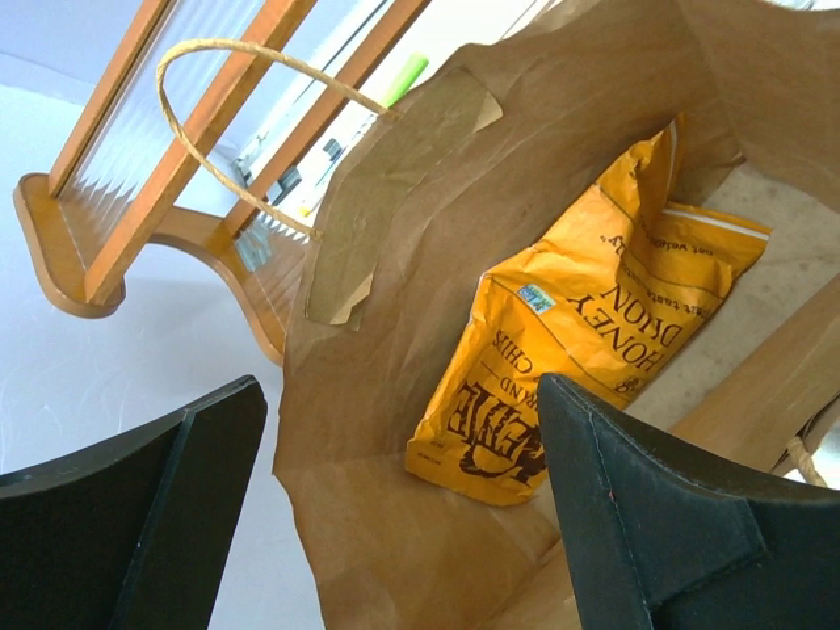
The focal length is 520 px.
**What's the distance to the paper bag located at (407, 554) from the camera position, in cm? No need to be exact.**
29

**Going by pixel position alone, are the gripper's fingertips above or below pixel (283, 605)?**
above

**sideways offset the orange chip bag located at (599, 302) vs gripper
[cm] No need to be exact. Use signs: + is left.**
-12

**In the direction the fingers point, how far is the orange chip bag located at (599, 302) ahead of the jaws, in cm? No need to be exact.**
14

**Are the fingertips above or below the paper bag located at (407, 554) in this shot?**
above

